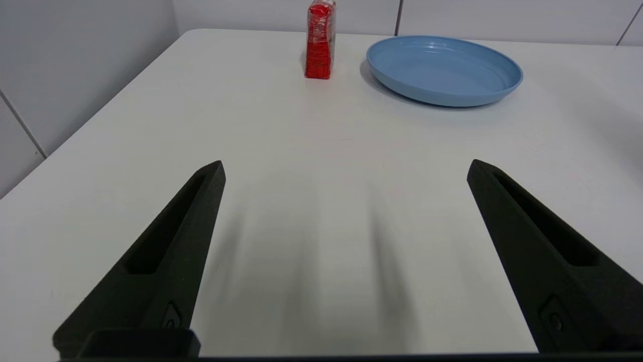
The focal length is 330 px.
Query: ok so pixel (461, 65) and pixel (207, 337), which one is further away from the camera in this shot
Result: Pixel (461, 65).
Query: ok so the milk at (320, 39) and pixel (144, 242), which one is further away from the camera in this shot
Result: The milk at (320, 39).
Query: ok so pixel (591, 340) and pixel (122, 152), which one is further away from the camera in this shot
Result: Pixel (122, 152).
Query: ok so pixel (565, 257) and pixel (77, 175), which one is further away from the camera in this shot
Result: Pixel (77, 175).
